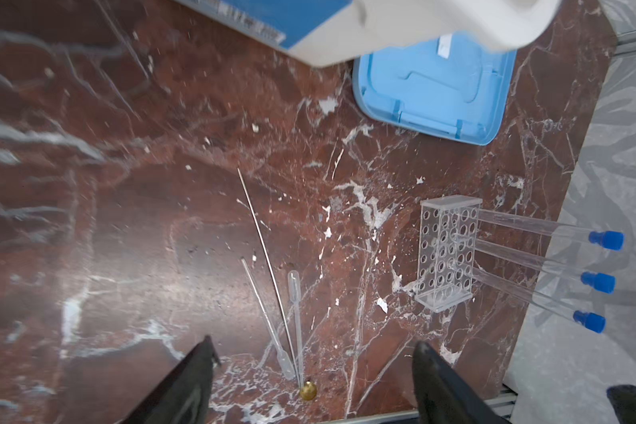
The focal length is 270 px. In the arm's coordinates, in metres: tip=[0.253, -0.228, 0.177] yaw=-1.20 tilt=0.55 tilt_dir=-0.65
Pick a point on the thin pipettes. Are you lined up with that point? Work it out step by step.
Thin pipettes: pixel (294, 309)
Going straight down, the gripper lands at: (220, 231)
Gap right in the image ~ 0.071 m
Gap up in the image ~ -0.092 m
Image right, in the arm's axes = (cos(yaw), sin(yaw)) = (cos(-1.20), sin(-1.20)) = (0.362, -0.932)
Image up, in the arm's axes = (-sin(yaw), cos(yaw)) = (0.932, 0.362)
Move = gap right * image right + gap up * image up = 0.071 * (0.362, -0.932) + (-0.092) * (0.932, 0.362) = (-0.060, -0.099) m
Target = tip + move = (0.253, -0.228) + (-0.060, -0.099) = (0.193, -0.327) m
Length of the move = sqrt((-0.060)**2 + (-0.099)**2) = 0.116 m
Lined up (within 0.02 m)? 0.116 >= 0.02, so no
